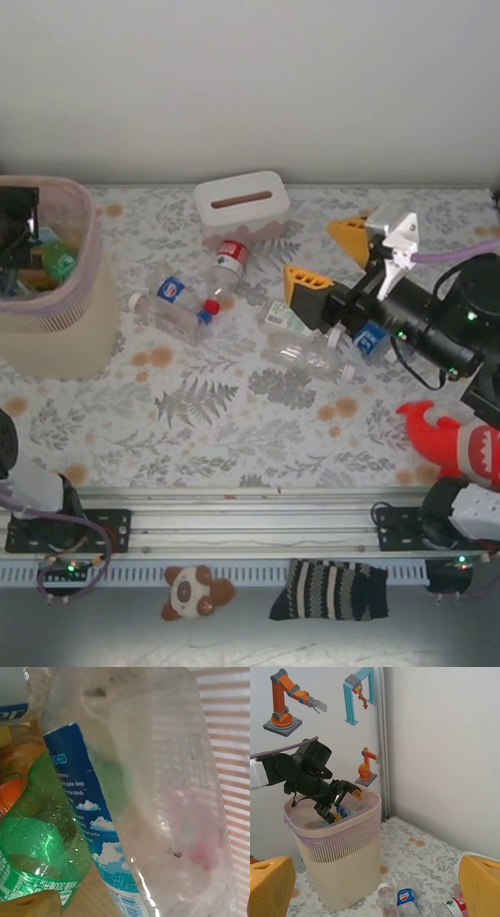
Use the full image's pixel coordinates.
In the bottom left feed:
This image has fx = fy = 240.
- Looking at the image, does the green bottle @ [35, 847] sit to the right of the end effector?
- no
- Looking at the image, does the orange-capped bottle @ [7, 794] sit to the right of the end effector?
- no
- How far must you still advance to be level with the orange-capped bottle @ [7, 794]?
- About 8.3 cm.
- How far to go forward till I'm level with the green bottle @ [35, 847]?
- I'd say 3.7 cm.
